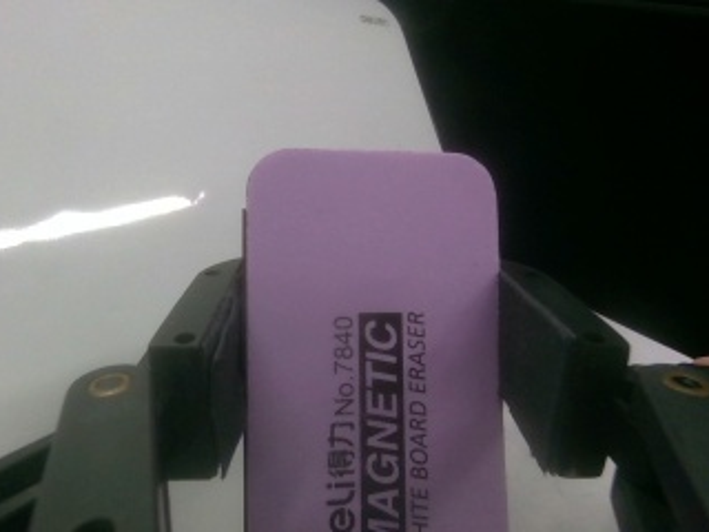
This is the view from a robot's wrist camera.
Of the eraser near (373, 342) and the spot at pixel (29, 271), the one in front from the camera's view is the eraser near (373, 342).
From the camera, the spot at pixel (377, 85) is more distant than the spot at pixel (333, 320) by 9.5 inches.
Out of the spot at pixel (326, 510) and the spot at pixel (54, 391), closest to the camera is the spot at pixel (326, 510).
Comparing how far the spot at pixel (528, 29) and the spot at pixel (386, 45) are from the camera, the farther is the spot at pixel (528, 29).
